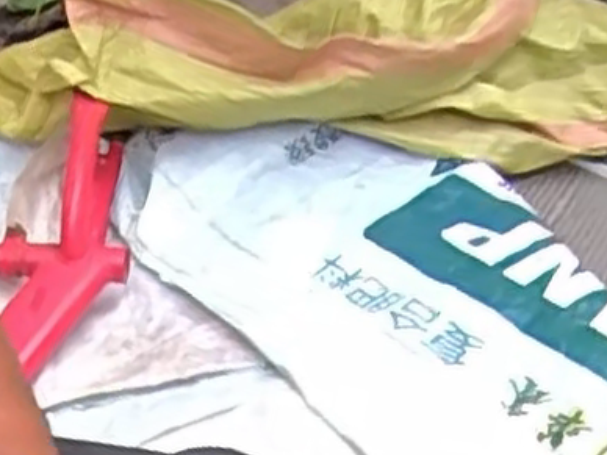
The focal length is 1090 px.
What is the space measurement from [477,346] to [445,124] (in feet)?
0.83

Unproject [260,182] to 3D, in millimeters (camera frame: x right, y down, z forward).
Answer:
(-42, -44, 1053)

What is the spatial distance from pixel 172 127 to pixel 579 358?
442 mm

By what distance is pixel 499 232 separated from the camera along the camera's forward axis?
39.52 inches

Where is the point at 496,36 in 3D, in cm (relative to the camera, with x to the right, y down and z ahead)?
(18.2, -18.0, 102.9)

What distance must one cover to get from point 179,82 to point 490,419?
423 mm

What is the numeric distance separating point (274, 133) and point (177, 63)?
122 mm

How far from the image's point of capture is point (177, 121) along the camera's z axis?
104.7 cm

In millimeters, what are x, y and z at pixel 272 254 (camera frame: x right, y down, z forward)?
(-28, 25, 1009)

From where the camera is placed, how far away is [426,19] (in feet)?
3.26

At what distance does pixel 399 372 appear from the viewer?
35.14 inches

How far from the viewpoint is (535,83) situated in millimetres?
1057

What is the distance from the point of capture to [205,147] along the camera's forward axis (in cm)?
106.5

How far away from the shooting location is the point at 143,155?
3.709 feet

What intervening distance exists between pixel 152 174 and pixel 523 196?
361mm

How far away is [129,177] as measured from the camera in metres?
1.07

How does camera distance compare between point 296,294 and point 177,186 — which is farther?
point 177,186

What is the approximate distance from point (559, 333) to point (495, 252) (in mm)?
112

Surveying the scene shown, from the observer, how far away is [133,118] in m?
1.09
